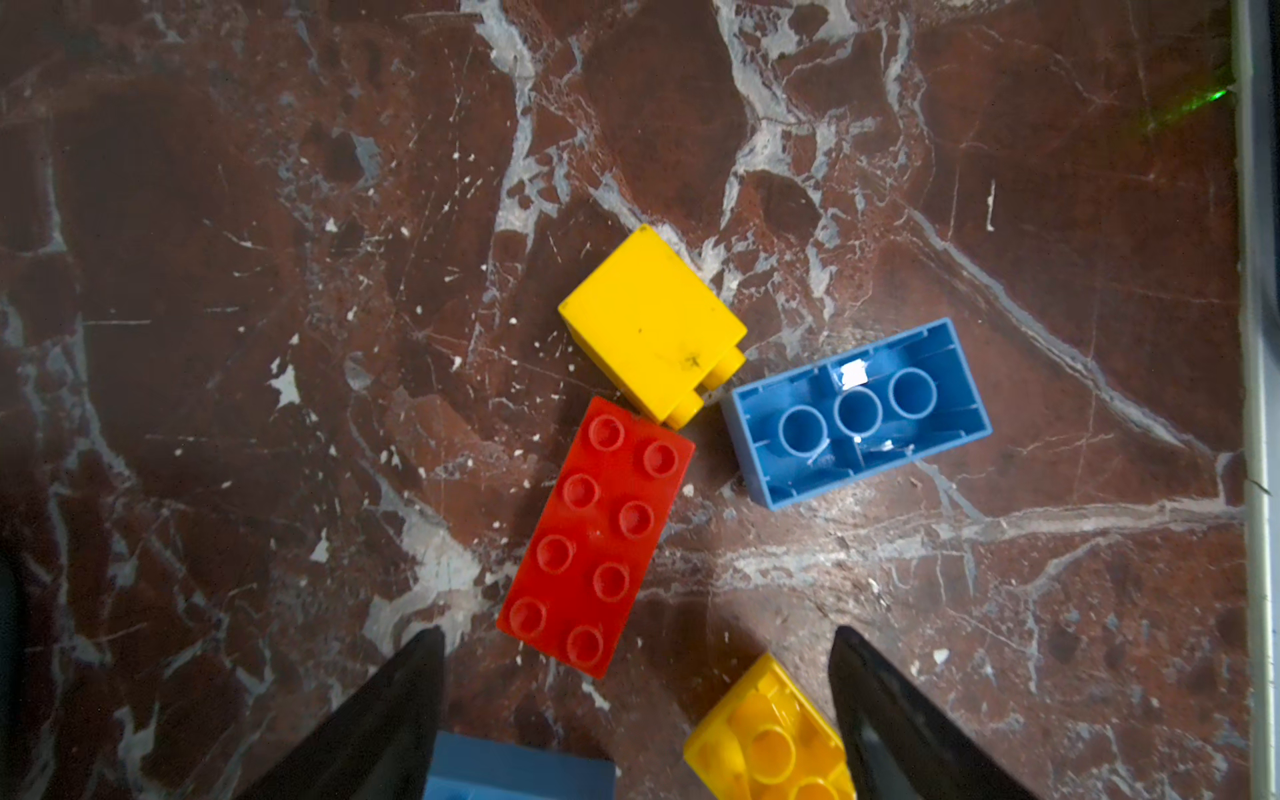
<question>Making a two-panel strip of the blue brick at x=847, y=418 and the small yellow brick at x=647, y=318 arranged as they are in the photo, which panel goes on the right, the small yellow brick at x=647, y=318 or the blue brick at x=847, y=418?</question>
<answer>the blue brick</answer>
<question>Between the blue brick at x=847, y=418 and the image centre, which has the smaller pixel x-coordinate, the object or the centre?</question>
<answer>the centre</answer>
